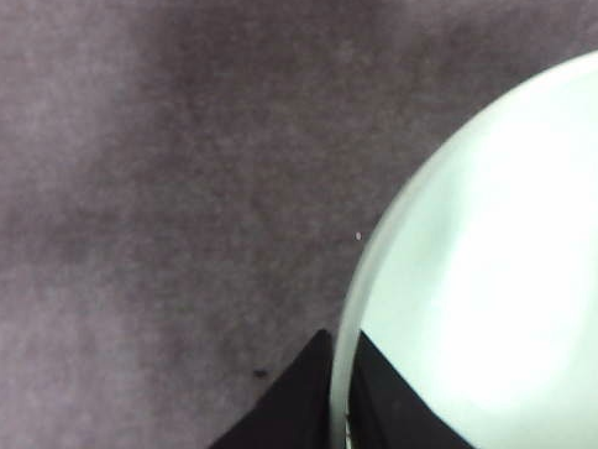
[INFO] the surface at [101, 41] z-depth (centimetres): 15
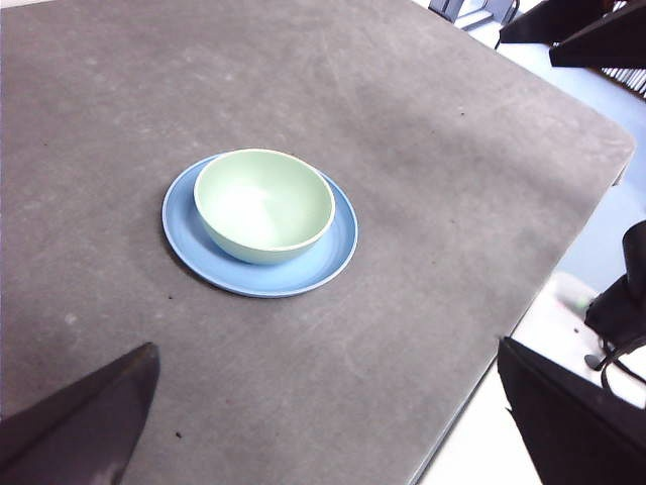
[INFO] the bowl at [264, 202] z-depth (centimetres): 51
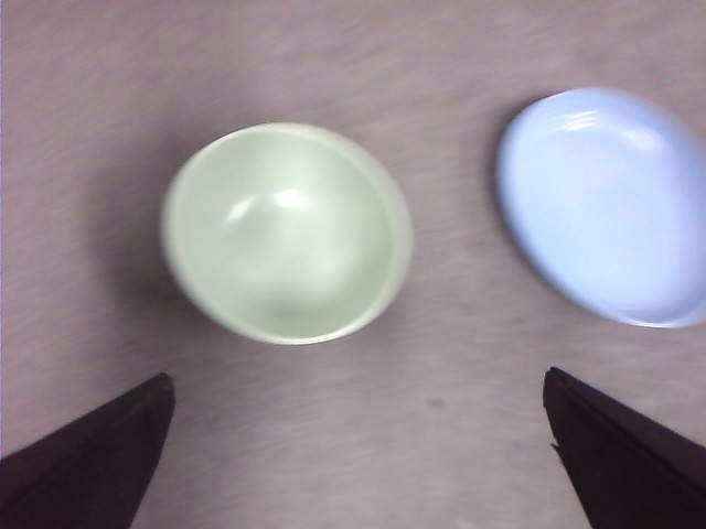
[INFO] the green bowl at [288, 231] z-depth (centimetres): 35
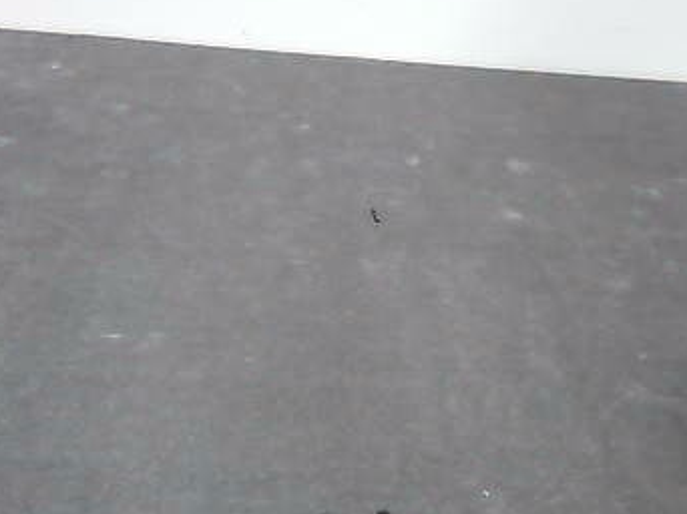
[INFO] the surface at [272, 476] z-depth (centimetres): 30
